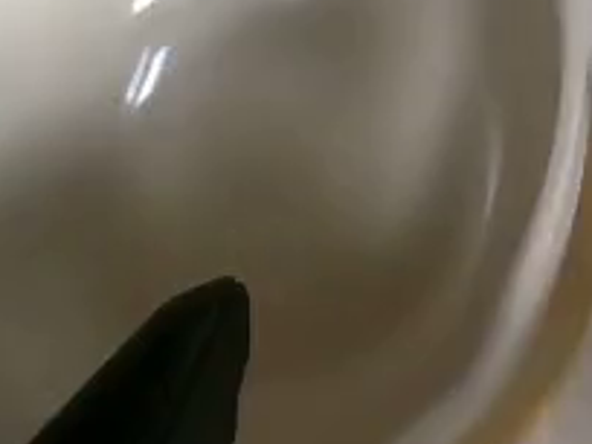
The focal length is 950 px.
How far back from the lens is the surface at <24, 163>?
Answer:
Approx. 185mm
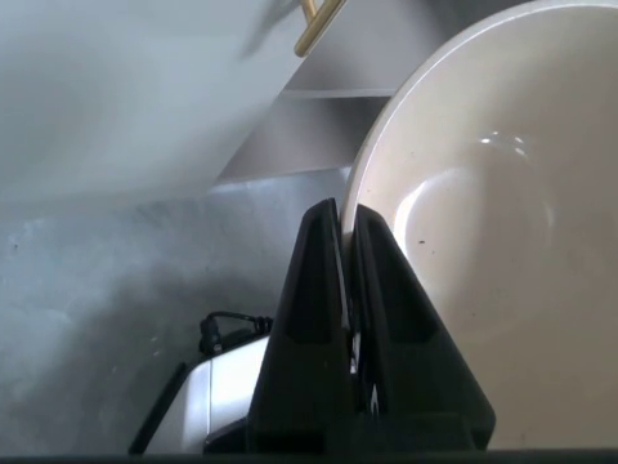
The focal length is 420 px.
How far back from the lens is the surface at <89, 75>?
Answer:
Approx. 292mm
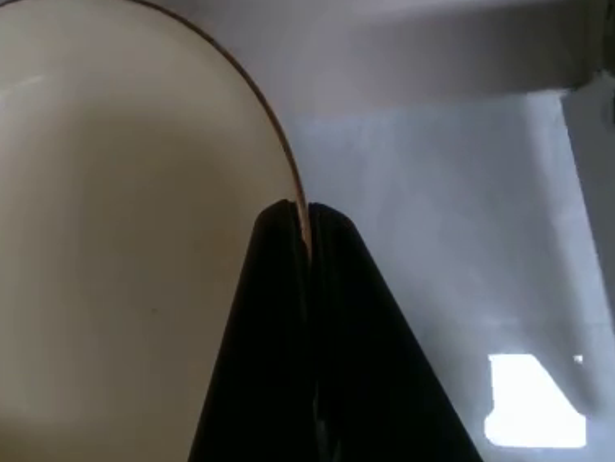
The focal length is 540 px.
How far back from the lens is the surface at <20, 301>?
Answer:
Approx. 156mm
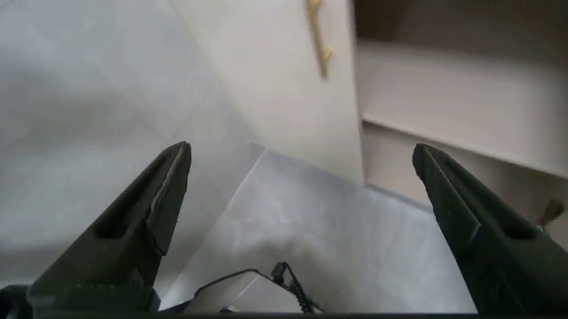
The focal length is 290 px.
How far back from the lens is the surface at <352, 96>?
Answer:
Approx. 536mm
